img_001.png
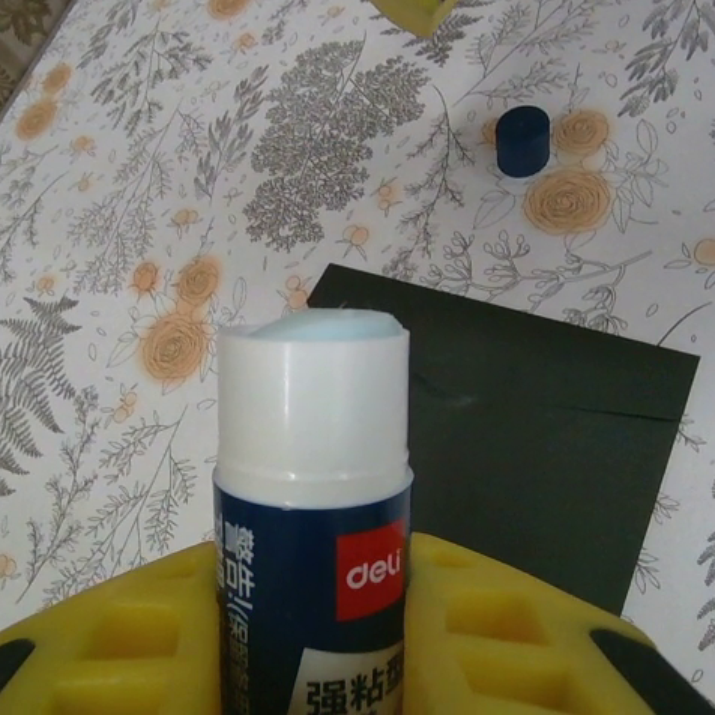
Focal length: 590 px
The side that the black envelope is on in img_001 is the right.
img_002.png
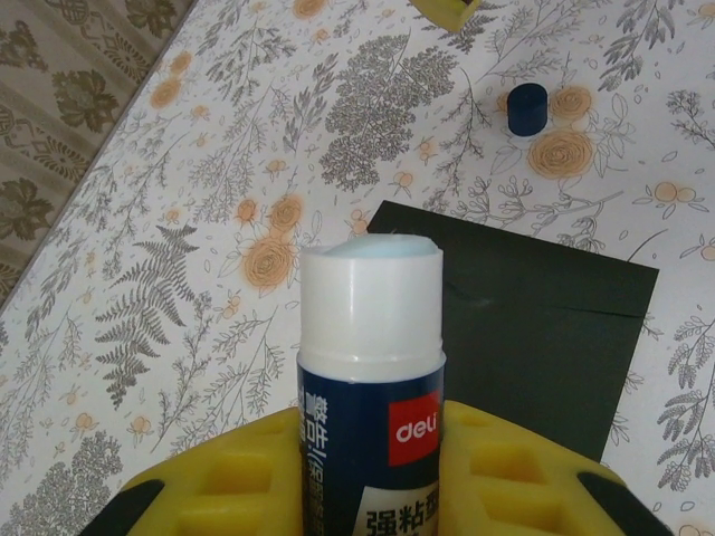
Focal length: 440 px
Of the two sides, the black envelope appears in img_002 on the right.
